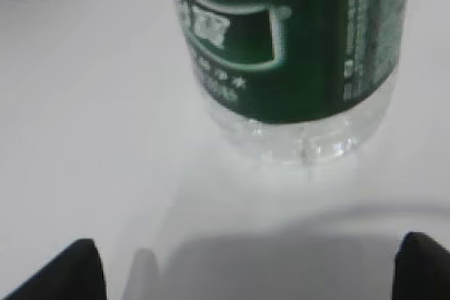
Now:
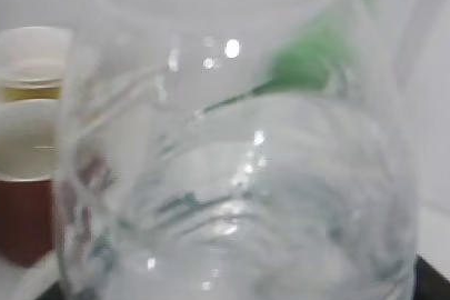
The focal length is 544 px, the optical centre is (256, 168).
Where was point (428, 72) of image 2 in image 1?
out of view
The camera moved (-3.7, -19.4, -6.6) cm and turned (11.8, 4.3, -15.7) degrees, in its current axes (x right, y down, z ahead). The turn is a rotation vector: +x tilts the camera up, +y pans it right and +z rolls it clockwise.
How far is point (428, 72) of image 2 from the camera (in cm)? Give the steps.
In image 1: out of view, so can't triangulate
Depth ≈ 39.8 cm
